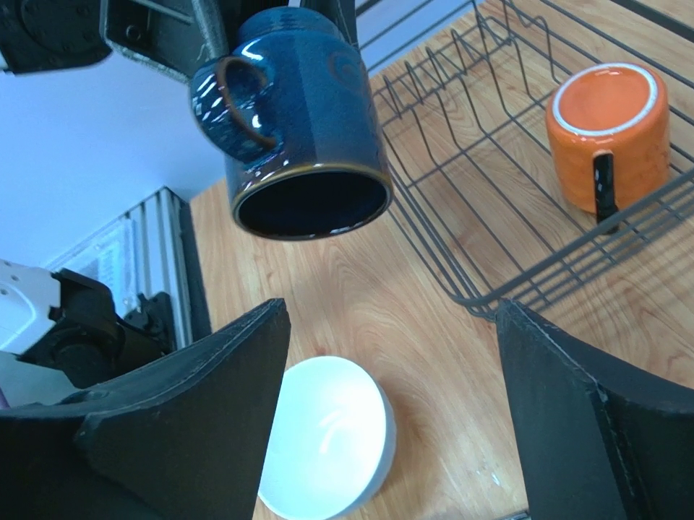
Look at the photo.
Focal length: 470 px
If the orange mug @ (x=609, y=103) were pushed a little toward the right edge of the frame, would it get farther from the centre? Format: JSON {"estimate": "yes"}
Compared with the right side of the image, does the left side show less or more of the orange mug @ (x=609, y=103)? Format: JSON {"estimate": "less"}
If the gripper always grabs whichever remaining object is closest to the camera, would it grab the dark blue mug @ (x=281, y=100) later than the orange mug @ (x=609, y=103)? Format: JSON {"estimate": "no"}
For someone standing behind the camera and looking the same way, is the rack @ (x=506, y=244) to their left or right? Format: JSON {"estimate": "right"}
